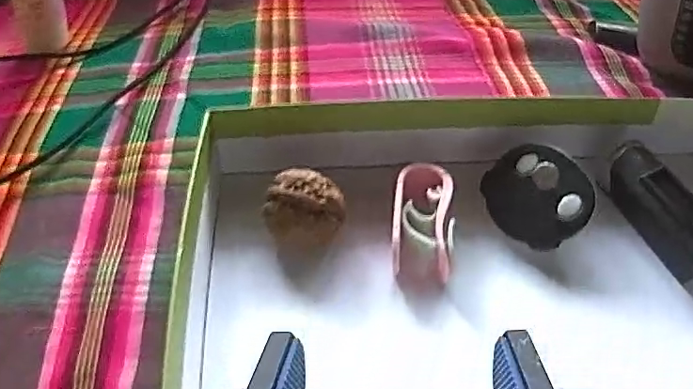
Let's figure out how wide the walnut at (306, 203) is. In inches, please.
Approx. 1.2in
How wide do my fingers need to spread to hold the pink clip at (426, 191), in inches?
Approx. 0.9in
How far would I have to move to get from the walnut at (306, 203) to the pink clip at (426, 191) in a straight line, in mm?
Approx. 48mm
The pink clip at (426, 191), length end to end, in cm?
Approx. 4.6cm
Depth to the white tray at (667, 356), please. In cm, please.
Approx. 19.2cm
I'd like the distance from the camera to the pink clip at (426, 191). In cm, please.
Approx. 22.6cm
